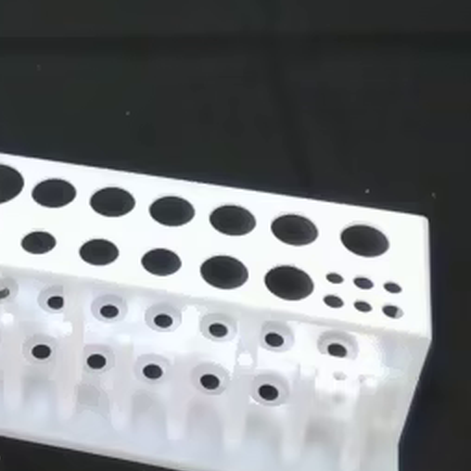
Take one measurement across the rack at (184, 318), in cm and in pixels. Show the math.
Physical size ≈ 13.2 cm
Opposite edges: (141, 461), (195, 184)
Size in the image = √((195 − 141)² + (461 − 184)²) = 282 px
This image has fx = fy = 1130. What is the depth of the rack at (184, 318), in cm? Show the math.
Distance from the camera = focal length × physical size ÷ size in the image = 1130 × 13.2 ÷ 282 = 52.9 cm
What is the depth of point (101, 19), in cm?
79.2
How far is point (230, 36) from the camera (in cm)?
77.7
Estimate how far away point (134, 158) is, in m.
0.69
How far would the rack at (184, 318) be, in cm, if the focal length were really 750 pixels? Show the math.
Distance from the camera = focal length × physical size ÷ size in the image = 750 × 13.2 ÷ 282 = 35.1 cm
